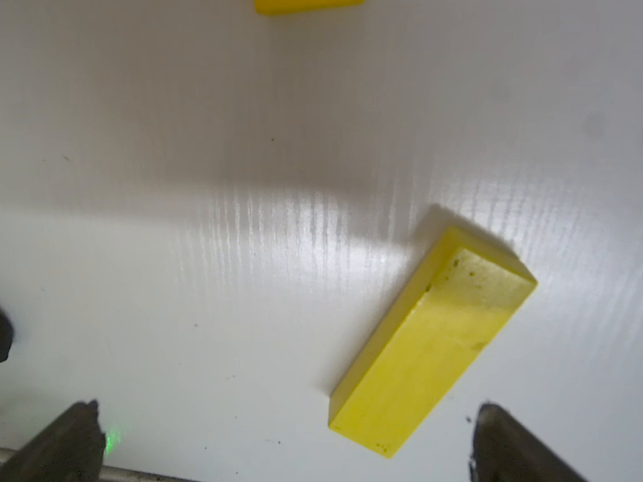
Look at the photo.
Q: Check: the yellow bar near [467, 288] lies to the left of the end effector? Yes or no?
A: No.
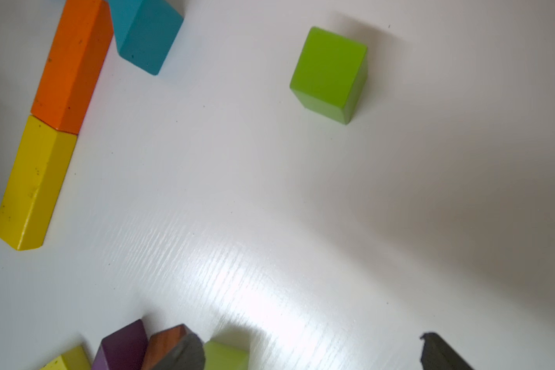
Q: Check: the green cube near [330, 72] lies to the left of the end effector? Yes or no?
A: No.
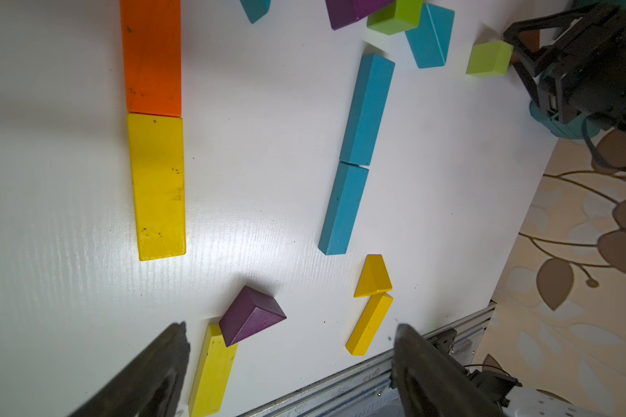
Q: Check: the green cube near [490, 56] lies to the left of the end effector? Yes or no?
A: No.
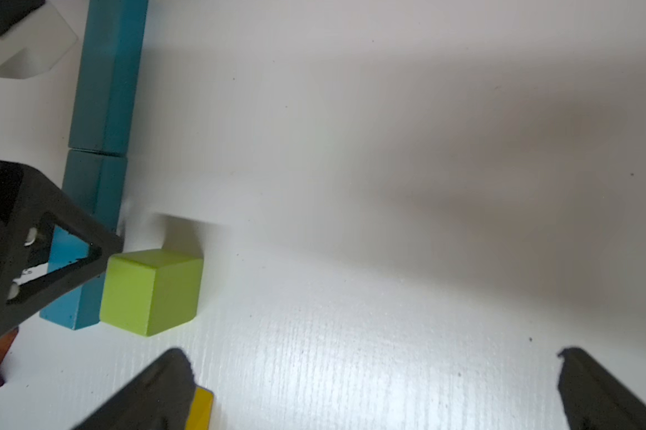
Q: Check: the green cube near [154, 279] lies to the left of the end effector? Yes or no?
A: Yes.
